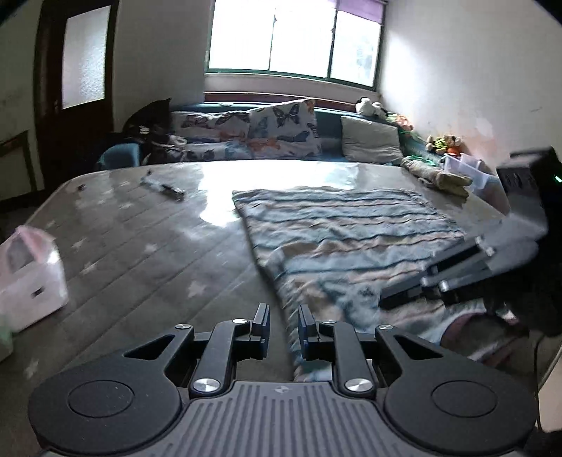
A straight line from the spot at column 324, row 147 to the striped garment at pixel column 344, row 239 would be 1.900 m long.
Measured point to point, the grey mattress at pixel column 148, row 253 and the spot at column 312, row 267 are 0.202 m apart.
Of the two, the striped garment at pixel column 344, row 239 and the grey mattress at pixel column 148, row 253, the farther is the striped garment.
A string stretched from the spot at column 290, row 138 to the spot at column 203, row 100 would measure 0.783 m.
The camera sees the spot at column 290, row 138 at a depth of 1.875 m.
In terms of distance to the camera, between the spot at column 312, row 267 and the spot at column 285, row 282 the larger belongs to the spot at column 312, row 267.
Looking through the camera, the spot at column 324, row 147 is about 2.057 m away.
